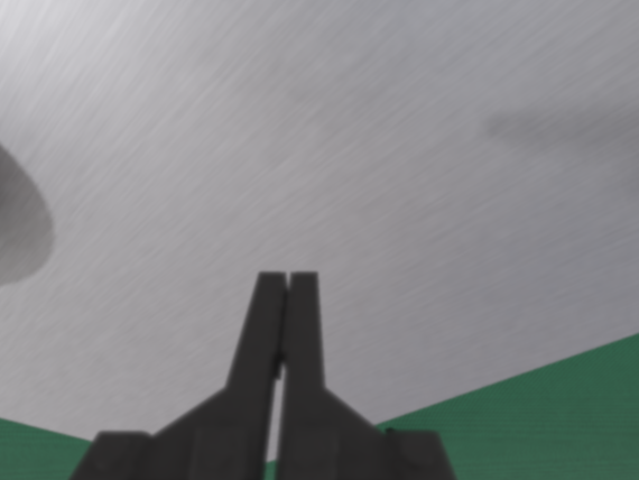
From the lens, the surface at (510, 450) is about 93.5 inches away.
The surface at (17, 426) appears at a camera distance of 81.9 inches.
The distance from the surface at (252, 140) to the surface at (510, 450) is 110.5 inches.
The estimated distance from the surface at (438, 390) to the surface at (524, 73) is 9.8 inches.
